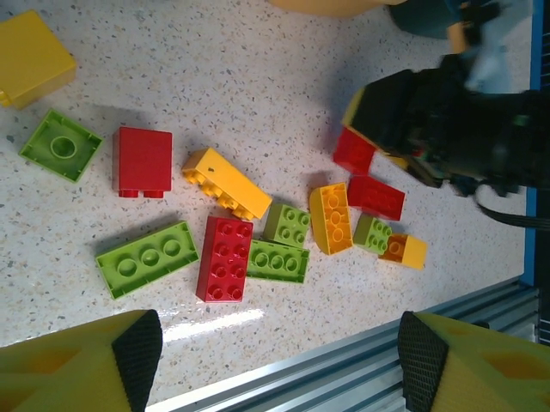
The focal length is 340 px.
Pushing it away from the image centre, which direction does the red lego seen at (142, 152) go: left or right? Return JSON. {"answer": "left"}
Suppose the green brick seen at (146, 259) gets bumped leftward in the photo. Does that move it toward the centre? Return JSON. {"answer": "no"}
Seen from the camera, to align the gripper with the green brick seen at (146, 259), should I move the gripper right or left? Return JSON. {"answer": "left"}
